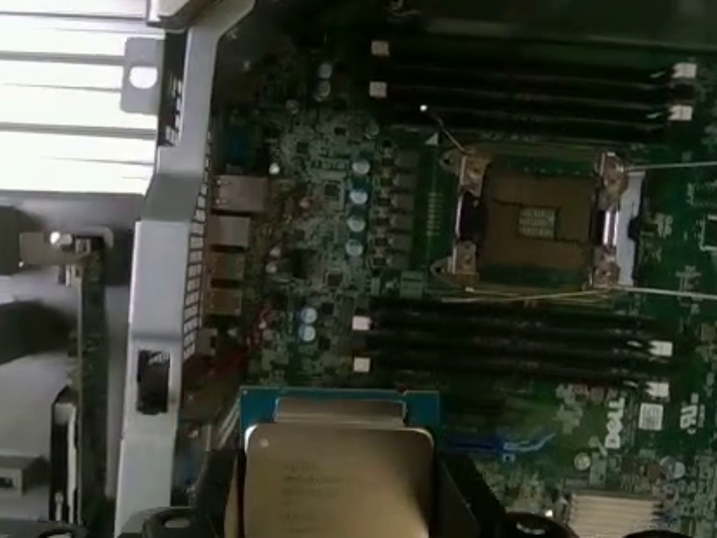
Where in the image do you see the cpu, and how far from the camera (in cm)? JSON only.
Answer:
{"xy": [335, 511], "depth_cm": 13.8}

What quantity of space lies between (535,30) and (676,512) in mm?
260

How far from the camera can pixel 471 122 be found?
360 mm

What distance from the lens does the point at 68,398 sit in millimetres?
296

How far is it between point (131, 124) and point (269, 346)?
0.474ft

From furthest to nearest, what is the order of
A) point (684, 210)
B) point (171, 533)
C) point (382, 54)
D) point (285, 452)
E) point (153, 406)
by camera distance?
1. point (684, 210)
2. point (382, 54)
3. point (153, 406)
4. point (285, 452)
5. point (171, 533)

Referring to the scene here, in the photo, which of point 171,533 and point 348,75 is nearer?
point 171,533

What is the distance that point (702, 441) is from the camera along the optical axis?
0.375 m

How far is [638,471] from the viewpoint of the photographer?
373 mm

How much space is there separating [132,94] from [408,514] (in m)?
0.157

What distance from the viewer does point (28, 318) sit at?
0.354 m

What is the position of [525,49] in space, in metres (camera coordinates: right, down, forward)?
(0.084, -0.112, 0.362)

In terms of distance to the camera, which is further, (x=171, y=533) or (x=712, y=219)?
(x=712, y=219)

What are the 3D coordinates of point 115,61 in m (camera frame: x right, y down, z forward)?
(-0.134, -0.115, 0.365)

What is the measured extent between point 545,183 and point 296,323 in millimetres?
148

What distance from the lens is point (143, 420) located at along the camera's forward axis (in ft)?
0.669

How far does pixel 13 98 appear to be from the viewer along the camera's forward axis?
36.3cm

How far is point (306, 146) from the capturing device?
0.357 metres
